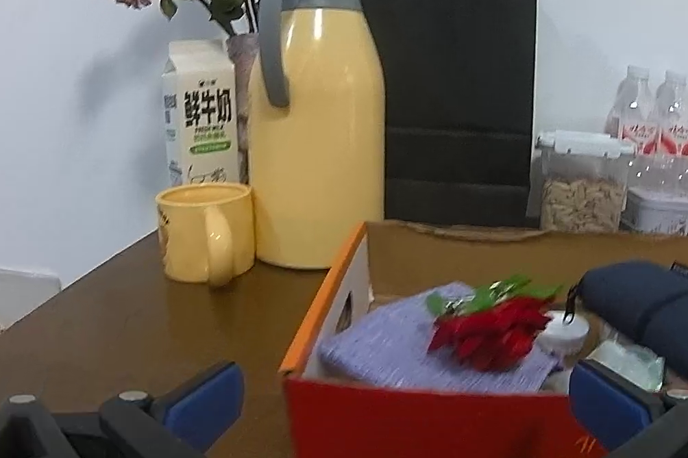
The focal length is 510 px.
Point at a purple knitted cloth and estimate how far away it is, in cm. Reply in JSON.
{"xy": [382, 350], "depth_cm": 23.7}
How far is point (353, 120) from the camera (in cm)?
47.0
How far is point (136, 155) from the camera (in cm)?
73.3
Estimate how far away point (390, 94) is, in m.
0.59
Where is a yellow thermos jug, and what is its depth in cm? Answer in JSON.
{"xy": [317, 82], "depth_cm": 44.2}
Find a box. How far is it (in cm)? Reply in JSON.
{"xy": [199, 76], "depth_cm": 52.2}
